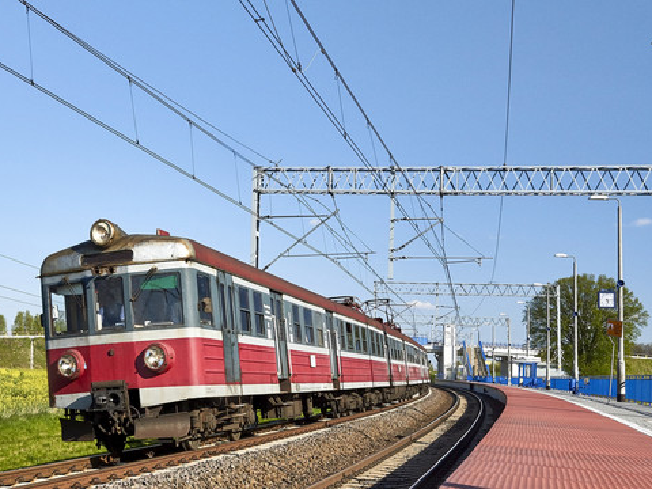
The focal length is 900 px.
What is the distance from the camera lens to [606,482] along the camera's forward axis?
9356 millimetres

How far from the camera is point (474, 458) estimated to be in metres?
11.4

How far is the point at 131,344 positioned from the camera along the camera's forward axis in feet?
41.5

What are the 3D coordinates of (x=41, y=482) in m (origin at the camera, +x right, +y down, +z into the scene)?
(-3.27, 2.74, 10.25)

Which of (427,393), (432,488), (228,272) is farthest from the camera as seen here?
(427,393)

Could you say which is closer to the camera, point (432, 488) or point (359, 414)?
point (432, 488)

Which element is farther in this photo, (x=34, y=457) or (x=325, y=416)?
(x=325, y=416)

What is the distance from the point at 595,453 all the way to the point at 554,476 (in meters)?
3.05

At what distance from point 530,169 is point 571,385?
27.0 metres

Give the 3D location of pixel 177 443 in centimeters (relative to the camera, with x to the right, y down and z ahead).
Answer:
(-223, 298, 1342)

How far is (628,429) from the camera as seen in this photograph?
17.8 meters

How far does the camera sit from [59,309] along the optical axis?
1331 cm

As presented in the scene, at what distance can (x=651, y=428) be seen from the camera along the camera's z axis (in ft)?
60.9

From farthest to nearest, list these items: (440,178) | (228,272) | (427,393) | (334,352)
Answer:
(427,393)
(440,178)
(334,352)
(228,272)

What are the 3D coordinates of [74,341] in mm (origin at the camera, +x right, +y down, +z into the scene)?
(-3668, 1415, 13005)

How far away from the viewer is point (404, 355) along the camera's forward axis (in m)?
36.9

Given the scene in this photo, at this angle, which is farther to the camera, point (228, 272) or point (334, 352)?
point (334, 352)

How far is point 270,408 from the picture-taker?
17099mm

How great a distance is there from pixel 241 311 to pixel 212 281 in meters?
1.34

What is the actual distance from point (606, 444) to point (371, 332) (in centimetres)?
1406

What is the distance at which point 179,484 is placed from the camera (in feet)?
34.5

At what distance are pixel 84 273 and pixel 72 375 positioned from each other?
1.52 metres

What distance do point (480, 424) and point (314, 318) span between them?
865cm
